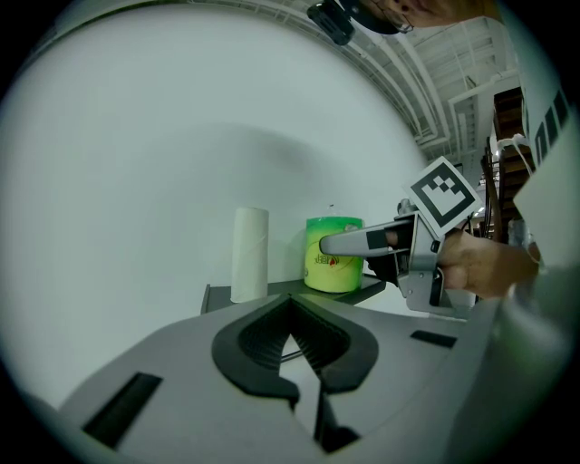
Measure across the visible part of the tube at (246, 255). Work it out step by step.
Actual span: about 3.6 cm
Edges: (232, 255), (267, 255)
Span in the image = 267 - 232 = 35 px
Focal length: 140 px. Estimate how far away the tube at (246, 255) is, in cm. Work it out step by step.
Depth = focal length * actual span / span in the image = 140 * 3.6 / 35 = 14.4 cm
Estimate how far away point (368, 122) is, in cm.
45.6
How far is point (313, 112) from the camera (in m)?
0.293
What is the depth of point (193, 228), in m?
0.163
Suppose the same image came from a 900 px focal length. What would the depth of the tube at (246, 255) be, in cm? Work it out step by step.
Depth = focal length * actual span / span in the image = 900 * 3.6 / 35 = 92.6 cm
